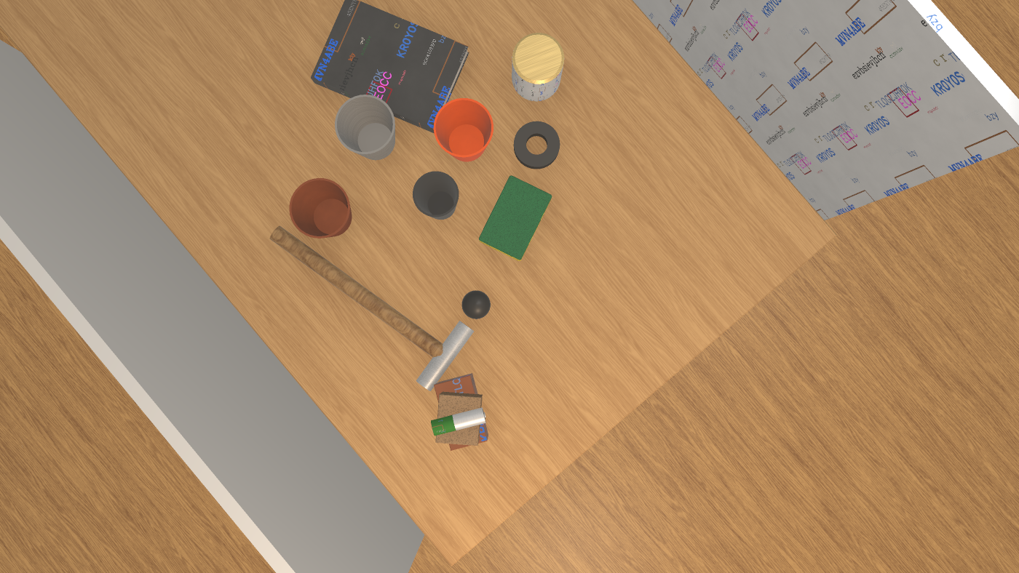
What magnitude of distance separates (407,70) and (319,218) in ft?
0.848

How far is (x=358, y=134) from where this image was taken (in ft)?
4.930

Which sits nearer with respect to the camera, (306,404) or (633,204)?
(633,204)

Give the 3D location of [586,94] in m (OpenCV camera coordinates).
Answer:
(0.117, -0.293, 1.512)

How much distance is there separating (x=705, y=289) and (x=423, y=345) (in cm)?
43.2

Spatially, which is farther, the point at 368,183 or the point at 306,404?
the point at 306,404

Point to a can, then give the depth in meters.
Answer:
[537,66], 1.403 meters

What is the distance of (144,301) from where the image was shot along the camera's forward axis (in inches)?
66.06

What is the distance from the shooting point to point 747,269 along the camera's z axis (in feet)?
4.915

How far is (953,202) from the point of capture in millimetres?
2305

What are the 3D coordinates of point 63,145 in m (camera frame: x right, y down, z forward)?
(-0.894, -0.284, 1.991)

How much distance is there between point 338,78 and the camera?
4.858 ft

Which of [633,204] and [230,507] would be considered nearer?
[230,507]

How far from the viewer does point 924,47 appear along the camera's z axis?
3.828 ft

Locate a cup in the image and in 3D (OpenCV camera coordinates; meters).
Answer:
[320,209], at (-0.285, -0.117, 1.498)

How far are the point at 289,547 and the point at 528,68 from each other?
2.485ft

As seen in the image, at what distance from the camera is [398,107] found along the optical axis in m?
1.478

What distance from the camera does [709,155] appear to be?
4.946ft

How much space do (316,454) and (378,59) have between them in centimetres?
81.6
